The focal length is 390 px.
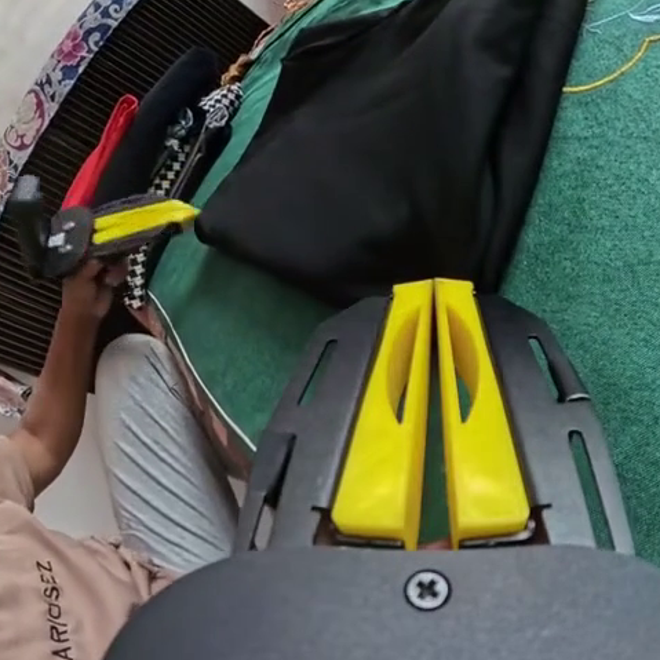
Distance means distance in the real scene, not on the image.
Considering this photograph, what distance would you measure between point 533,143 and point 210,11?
1.881 m

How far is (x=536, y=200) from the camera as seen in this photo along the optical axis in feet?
0.824

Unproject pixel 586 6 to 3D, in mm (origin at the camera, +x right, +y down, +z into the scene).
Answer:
(239, -333, 247)

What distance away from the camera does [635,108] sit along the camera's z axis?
0.198 m

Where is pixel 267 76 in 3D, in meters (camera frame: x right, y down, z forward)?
(-0.237, -0.782, 1.082)

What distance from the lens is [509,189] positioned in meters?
0.249

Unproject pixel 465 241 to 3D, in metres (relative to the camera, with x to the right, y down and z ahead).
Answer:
(0.092, -0.061, 0.250)

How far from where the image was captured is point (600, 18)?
0.771ft

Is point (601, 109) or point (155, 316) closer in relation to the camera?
point (601, 109)

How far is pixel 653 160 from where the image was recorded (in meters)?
0.182

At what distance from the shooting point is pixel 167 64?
1.405 m

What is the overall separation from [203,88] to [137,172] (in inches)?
12.19

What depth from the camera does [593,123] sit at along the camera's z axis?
8.88 inches

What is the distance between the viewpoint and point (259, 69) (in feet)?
3.926

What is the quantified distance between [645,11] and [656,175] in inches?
7.97

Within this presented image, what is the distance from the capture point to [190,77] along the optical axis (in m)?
0.903

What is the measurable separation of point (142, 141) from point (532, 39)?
92.2 cm

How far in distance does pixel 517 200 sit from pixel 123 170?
947 mm

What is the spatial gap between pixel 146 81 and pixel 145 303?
105.8 cm
